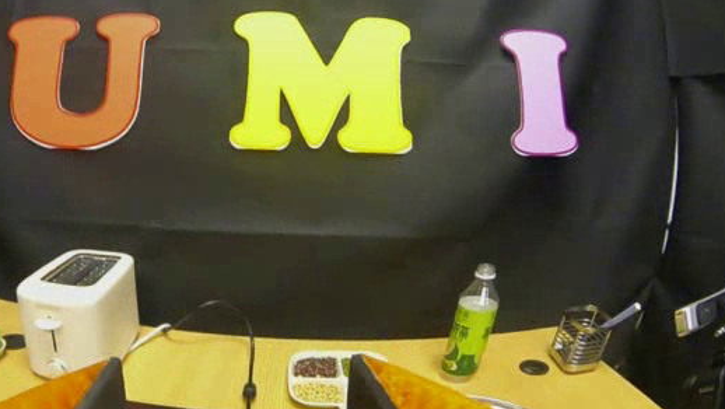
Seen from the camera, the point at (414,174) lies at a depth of 83 centimeters.
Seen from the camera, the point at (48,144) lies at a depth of 65 centimeters.
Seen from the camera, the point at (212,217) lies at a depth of 76 centimeters.
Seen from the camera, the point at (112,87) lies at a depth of 68 centimeters.
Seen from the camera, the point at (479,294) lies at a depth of 58 centimeters.
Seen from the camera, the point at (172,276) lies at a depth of 76 centimeters.
